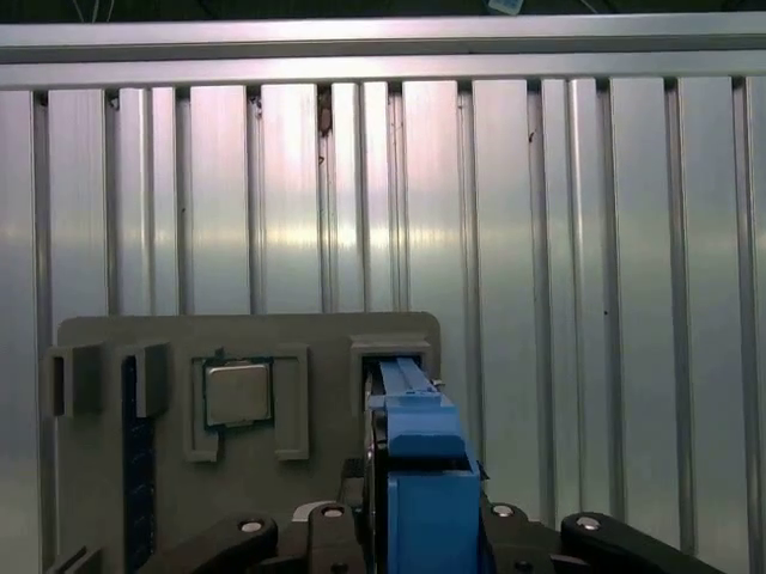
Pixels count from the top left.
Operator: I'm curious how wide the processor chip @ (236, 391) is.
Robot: 3.3 centimetres, roughly.
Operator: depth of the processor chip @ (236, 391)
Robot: Close to 24.7 centimetres.
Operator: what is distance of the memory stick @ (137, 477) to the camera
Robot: Somewhere near 24.2 centimetres.
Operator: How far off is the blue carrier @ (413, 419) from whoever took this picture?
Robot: Around 12.6 centimetres.
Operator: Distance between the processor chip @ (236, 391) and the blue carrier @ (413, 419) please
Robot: 14.8 centimetres
